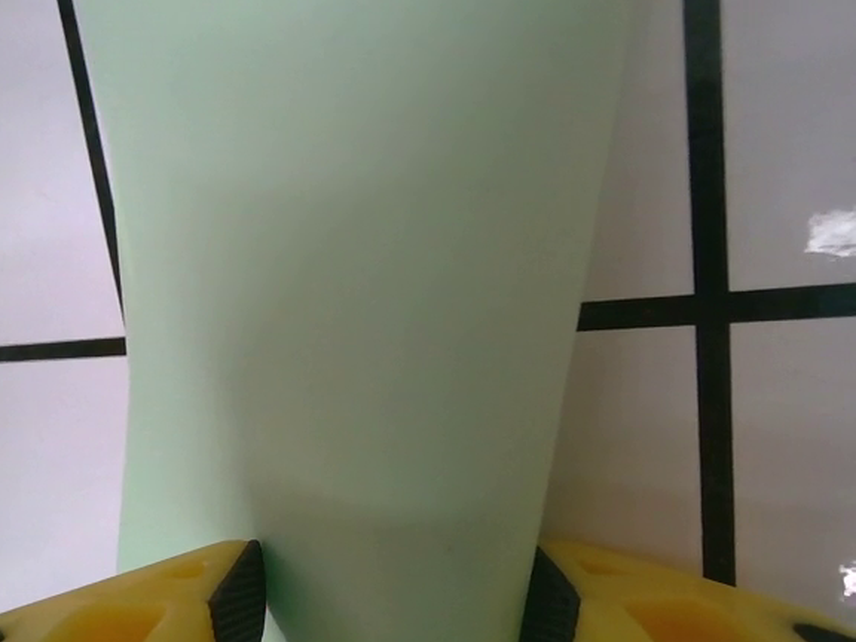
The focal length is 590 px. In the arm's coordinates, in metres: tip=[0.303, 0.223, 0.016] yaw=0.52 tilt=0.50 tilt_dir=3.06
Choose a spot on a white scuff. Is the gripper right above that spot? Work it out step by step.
White scuff: at (834, 226)
Going straight down, the gripper lands at: (392, 567)
Gap right in the image ≈ 0.054 m
Gap up in the image ≈ 0.051 m
Image right, in the arm's axes = (cos(yaw), sin(yaw)) = (cos(0.52), sin(0.52)) = (0.868, 0.497)
Image up, in the arm's axes = (-sin(yaw), cos(yaw)) = (-0.497, 0.868)
Move = gap right * image right + gap up * image up = 0.054 * (0.868, 0.497) + 0.051 * (-0.497, 0.868) = (0.022, 0.071) m
Target = tip + move = (0.303, 0.223) + (0.022, 0.071) = (0.325, 0.294) m
Distance to move = sqrt(0.022^2 + 0.071^2) = 0.074 m
Lined up (within 0.02 m)? 0.074 >= 0.02, so no
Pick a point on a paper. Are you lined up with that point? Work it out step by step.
Paper: at (355, 173)
Going straight down, the gripper lands at: (392, 567)
Gap right in the image ≈ -0.005 m
Gap up in the image ≈ 0.060 m
Image right, in the arm's axes = (cos(yaw), sin(yaw)) = (cos(0.52), sin(0.52)) = (0.868, 0.497)
Image up, in the arm's axes = (-sin(yaw), cos(yaw)) = (-0.497, 0.868)
Move = gap right * image right + gap up * image up = -0.005 * (0.868, 0.497) + 0.060 * (-0.497, 0.868) = (-0.034, 0.050) m
Target = tip + move = (0.303, 0.223) + (-0.034, 0.050) = (0.269, 0.273) m
Distance to move = sqrt((-0.034)^2 + 0.050^2) = 0.060 m
Lined up (within 0.02 m)? 0.060 >= 0.02, so no
